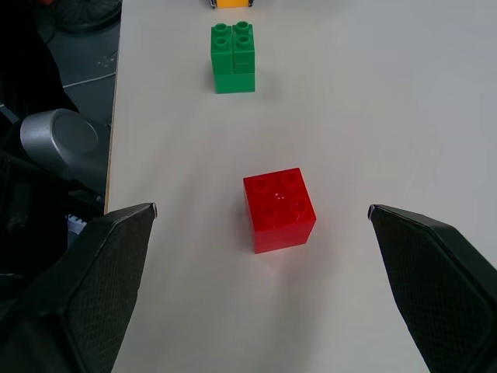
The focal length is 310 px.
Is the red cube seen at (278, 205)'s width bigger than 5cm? no
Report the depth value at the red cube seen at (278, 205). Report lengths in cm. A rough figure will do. ~15cm
